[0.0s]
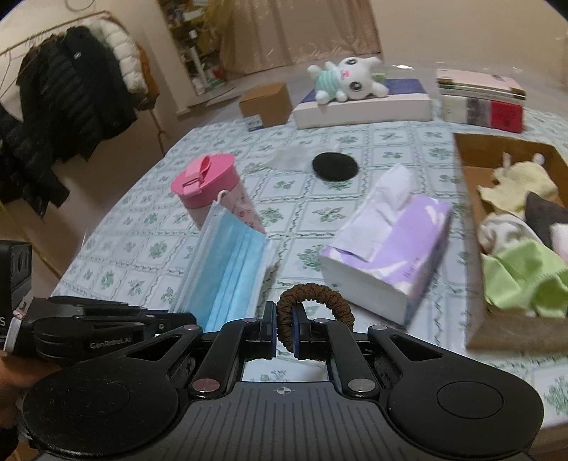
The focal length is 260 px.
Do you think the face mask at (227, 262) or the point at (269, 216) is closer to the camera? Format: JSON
{"value": "face mask at (227, 262)"}

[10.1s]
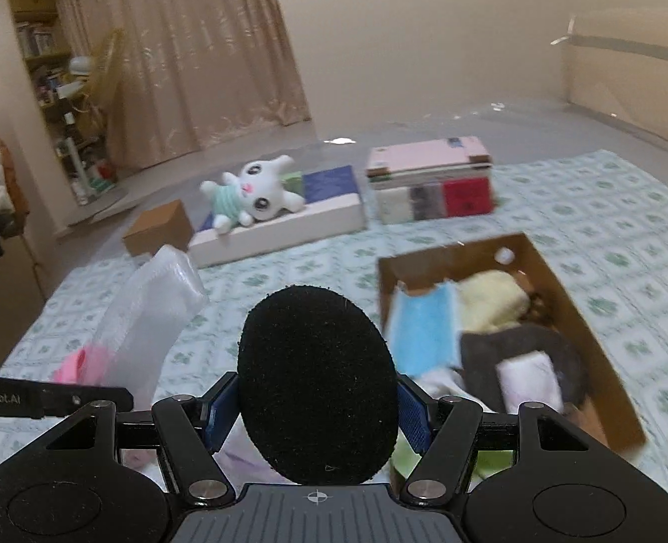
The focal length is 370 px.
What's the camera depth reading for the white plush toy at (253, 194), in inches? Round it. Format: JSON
{"value_in": 27}

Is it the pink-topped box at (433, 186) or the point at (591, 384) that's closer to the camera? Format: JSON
{"value": "point at (591, 384)"}

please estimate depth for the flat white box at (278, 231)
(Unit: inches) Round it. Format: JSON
{"value_in": 28}

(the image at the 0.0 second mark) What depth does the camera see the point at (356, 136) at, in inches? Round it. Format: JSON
{"value_in": 22}

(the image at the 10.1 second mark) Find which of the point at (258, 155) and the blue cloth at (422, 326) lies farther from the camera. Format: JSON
{"value": "point at (258, 155)"}

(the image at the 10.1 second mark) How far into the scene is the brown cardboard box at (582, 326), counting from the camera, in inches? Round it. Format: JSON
{"value_in": 12}

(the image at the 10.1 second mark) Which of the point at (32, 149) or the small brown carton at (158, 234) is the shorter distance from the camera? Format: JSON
{"value": "small brown carton at (158, 234)"}

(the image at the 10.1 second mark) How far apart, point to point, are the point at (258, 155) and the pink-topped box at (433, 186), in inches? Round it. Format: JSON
{"value_in": 43}

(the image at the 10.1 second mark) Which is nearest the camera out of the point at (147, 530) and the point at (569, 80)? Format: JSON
{"value": "point at (147, 530)"}

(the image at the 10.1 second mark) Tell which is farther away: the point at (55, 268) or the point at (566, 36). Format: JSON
{"value": "point at (55, 268)"}

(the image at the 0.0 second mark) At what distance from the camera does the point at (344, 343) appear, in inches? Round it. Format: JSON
{"value_in": 3}

